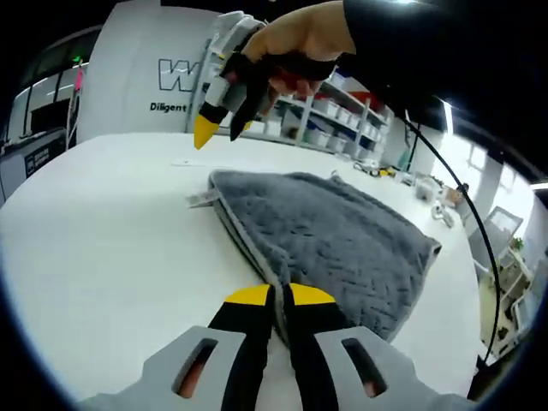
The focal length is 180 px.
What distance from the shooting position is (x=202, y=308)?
10.3 cm

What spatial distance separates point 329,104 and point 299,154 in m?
2.64

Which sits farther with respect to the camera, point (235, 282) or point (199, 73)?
point (199, 73)

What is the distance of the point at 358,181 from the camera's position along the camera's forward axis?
672 millimetres

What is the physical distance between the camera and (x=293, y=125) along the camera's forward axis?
3.42m

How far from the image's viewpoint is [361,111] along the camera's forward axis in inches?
138.68

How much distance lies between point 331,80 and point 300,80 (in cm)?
336.7

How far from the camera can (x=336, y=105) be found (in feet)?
9.70

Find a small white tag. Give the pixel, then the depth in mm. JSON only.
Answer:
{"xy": [199, 199], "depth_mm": 241}

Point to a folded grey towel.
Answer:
(334, 235)

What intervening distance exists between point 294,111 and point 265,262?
12.170 ft

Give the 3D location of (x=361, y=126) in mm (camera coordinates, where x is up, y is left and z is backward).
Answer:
(1709, -1835, -3369)

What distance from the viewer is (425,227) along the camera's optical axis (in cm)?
39.0

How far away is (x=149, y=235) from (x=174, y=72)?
2902mm

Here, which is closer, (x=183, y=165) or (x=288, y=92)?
(x=288, y=92)

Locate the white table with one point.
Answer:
(103, 257)

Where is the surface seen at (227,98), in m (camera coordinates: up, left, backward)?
(0.131, 0.061, -0.188)

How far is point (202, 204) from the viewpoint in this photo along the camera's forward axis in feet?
0.76

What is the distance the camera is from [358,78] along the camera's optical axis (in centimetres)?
334.4

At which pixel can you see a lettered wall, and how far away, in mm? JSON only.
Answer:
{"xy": [171, 80], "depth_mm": 1837}

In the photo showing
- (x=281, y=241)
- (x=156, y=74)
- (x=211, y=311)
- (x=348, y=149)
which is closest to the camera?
(x=211, y=311)
